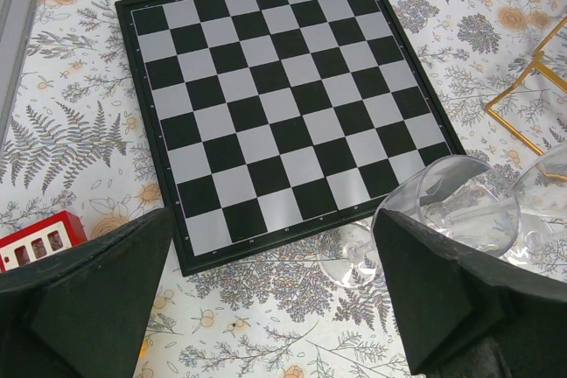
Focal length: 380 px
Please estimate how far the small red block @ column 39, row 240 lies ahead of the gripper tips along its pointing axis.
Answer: roughly 0.082 metres
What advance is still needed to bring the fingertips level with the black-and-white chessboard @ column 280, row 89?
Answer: roughly 0.248 metres
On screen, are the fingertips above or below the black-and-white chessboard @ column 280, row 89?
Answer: below
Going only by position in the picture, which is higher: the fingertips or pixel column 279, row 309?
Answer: the fingertips
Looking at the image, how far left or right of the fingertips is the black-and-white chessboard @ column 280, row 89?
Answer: 0.006 metres to the right
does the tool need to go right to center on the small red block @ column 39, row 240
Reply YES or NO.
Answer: NO
